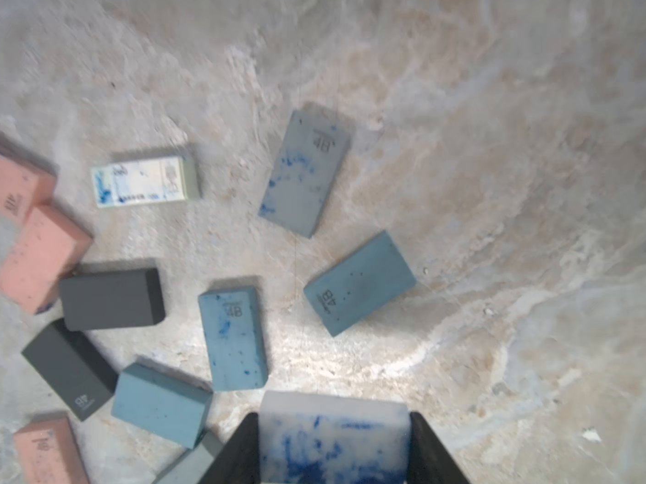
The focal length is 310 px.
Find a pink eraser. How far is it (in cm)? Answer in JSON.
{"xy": [45, 443], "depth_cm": 15.8}
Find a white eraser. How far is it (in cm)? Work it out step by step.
Pixel: (152, 180)
Endpoints: (93, 189), (196, 176)
Span in pixels = sqrt((196 - 93)**2 + (189 - 176)**2) = 104 px
Physical span ~ 4.5 cm
Distance = focal length * physical span / span in pixels = 310 * 4.5 / 104 = 13.4 cm
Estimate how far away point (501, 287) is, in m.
0.138
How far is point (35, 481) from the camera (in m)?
0.162
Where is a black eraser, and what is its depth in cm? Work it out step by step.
Pixel: (113, 298)
Endpoints: (62, 304), (161, 295)
Span in pixels = sqrt((161 - 62)**2 + (304 - 295)**2) = 99 px
Physical span ~ 4.7 cm
Distance = focal length * physical span / span in pixels = 310 * 4.7 / 99 = 14.7 cm
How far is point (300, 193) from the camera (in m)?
0.129
